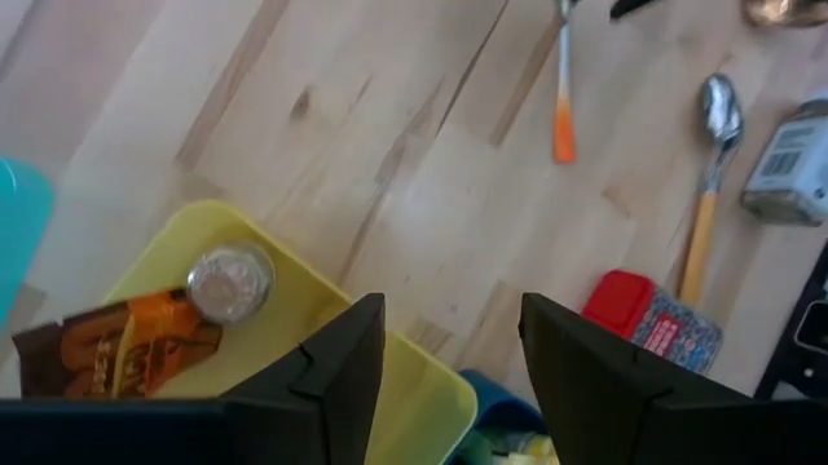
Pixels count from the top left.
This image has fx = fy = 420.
On a centred gripper, which side is a bumper pad against the brown-orange snack packet at (123, 341) least needed, left or right?
a) left
b) right
b
Which direction in the picture, left or right, would the brown-orange snack packet at (123, 341) travel if it were pushed directly away from the gripper?
a) right
b) left
b
